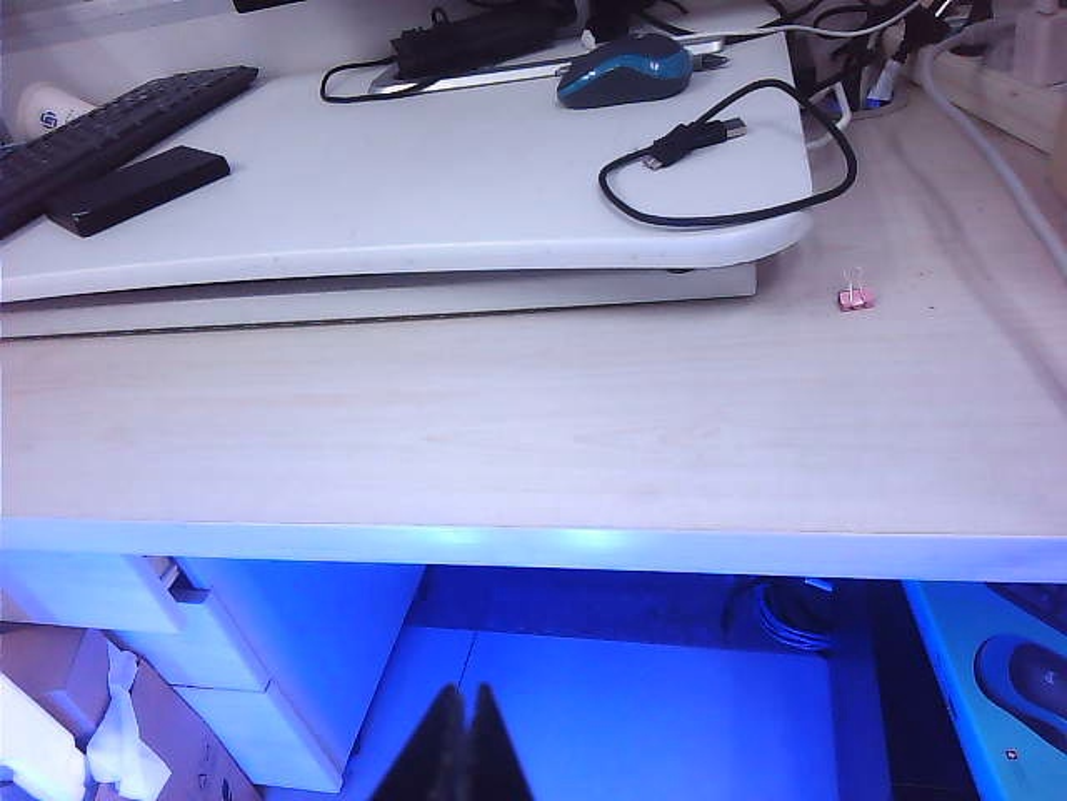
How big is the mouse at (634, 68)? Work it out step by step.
Physical span ≈ 9.0 cm
Edges: (562, 78), (691, 61)
Apparent span = √((691 - 562)² + (78 - 61)²) = 130 px
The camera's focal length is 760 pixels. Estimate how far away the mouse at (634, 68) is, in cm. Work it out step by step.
Distance = focal length · physical span / apparent span = 760 · 9.0 / 130 = 52.6 cm
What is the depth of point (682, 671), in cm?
105.6
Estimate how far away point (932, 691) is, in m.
0.567
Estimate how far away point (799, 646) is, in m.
1.053
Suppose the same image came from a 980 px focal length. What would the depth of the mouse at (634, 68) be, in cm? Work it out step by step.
Distance = focal length · physical span / apparent span = 980 · 9.0 / 130 = 67.8 cm
